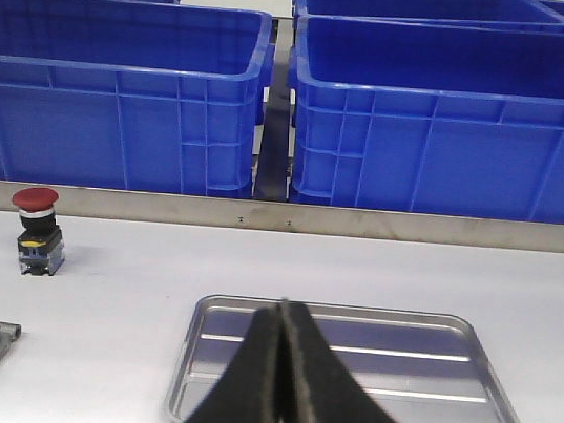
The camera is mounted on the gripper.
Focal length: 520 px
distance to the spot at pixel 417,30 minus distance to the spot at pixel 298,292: 30cm
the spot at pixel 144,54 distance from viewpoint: 82cm
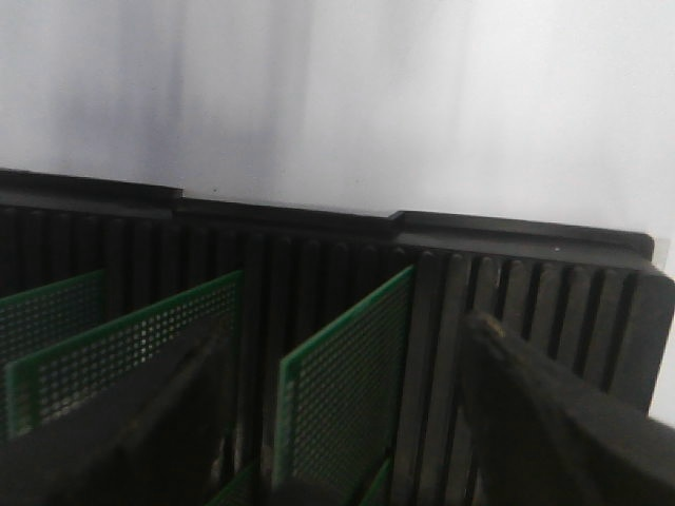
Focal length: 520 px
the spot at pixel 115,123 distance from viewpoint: 21cm
